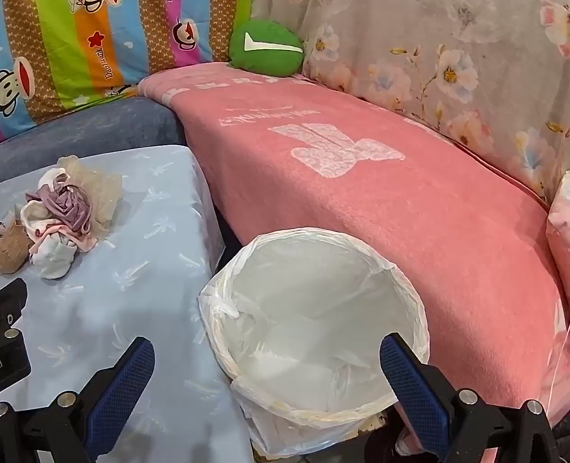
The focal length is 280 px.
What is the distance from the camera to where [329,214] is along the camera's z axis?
0.412 meters

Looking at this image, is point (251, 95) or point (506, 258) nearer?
point (506, 258)

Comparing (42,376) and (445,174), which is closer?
(42,376)

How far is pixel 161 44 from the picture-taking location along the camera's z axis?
88.5cm

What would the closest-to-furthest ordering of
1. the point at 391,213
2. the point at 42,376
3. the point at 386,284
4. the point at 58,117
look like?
the point at 42,376
the point at 386,284
the point at 391,213
the point at 58,117

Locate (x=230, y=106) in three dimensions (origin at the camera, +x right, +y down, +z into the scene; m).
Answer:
(-0.138, -0.334, 0.679)

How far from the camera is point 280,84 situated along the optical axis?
962 millimetres

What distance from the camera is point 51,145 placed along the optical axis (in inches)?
23.04

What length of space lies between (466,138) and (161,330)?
3.226 ft

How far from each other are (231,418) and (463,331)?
28.3cm

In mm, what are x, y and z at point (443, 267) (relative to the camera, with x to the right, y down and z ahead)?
(216, 43, 335)

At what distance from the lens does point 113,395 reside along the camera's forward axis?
6.3 cm

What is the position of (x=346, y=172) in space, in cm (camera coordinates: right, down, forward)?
(10.7, -10.6, 47.7)

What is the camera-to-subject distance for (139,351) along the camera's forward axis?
85mm

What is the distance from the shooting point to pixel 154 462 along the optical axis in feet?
0.497

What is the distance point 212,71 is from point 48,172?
3.078 ft

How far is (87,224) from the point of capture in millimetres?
308

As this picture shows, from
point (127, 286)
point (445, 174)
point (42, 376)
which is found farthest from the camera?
point (445, 174)

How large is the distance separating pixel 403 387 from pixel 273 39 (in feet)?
4.556

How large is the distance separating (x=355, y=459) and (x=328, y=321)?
2.255ft

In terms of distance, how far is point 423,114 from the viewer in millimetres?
850

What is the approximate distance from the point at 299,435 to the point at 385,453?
343 mm
